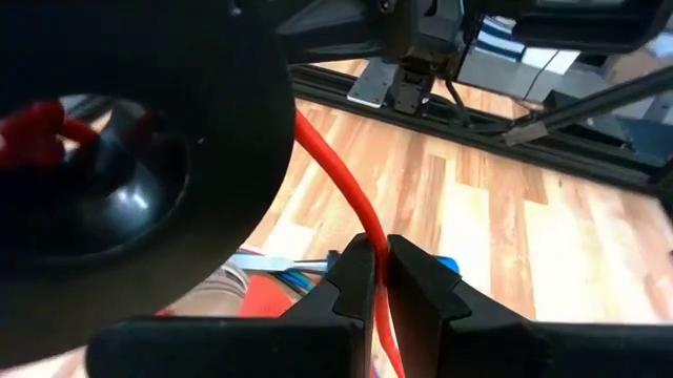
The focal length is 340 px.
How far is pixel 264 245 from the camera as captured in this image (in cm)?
31.7

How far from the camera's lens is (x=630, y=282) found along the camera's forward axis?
0.35 metres

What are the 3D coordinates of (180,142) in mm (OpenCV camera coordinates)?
(-31, -10, 67)

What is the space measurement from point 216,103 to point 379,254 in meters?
0.06

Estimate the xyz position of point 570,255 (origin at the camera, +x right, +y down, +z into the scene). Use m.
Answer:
(0.247, 0.068, 0.360)

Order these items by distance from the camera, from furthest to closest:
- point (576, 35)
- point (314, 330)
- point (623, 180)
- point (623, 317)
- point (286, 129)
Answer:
point (623, 180) > point (623, 317) > point (576, 35) > point (286, 129) > point (314, 330)

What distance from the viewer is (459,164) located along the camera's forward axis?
440 millimetres

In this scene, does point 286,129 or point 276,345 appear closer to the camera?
point 276,345

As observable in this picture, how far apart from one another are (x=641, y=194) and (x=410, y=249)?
527mm

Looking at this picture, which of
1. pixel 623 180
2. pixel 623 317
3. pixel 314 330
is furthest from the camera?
pixel 623 180

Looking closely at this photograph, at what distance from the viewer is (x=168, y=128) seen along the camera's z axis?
0.213 feet

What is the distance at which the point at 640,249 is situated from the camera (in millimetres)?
380

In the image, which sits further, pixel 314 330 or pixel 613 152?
pixel 613 152

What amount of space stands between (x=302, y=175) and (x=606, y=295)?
0.33 meters

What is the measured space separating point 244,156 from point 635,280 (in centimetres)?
43.9

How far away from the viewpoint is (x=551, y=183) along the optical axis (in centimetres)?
43.9

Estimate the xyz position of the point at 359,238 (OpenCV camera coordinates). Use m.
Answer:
(0.006, 0.014, 0.100)

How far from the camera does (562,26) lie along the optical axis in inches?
3.79

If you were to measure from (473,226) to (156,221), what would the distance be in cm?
35.2

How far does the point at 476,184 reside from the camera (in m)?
0.42

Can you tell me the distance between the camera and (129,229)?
0.245 feet
